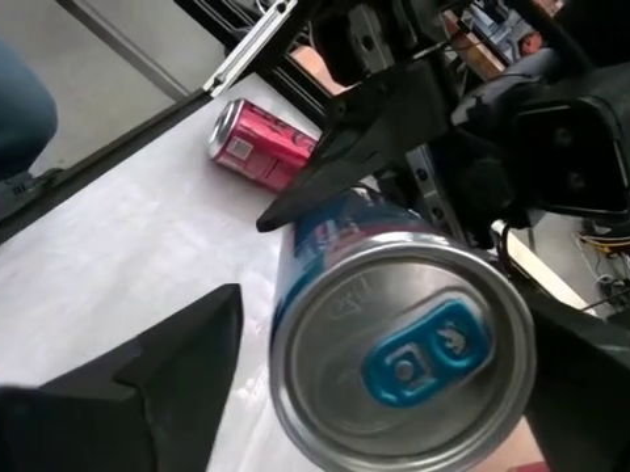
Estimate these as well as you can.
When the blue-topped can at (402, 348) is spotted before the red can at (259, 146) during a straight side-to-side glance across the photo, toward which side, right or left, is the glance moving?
left
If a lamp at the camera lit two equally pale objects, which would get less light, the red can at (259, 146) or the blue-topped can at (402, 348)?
the red can
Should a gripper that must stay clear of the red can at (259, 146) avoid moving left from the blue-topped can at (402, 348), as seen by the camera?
yes
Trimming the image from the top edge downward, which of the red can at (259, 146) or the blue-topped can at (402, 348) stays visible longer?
the blue-topped can
